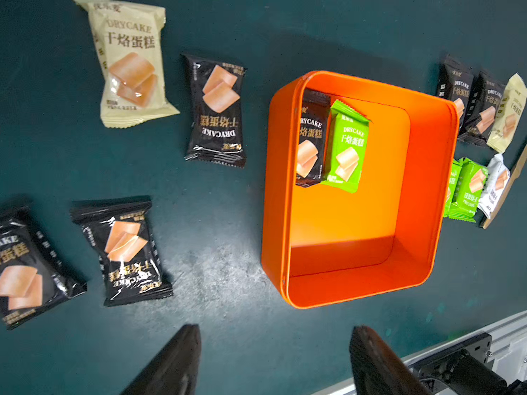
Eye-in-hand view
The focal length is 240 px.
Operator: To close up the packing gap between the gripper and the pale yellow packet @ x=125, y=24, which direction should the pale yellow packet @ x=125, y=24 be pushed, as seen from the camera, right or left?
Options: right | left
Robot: right
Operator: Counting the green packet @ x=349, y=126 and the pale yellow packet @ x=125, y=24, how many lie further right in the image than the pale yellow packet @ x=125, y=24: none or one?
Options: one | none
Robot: one
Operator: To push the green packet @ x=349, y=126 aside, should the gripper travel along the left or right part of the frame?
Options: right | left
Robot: right
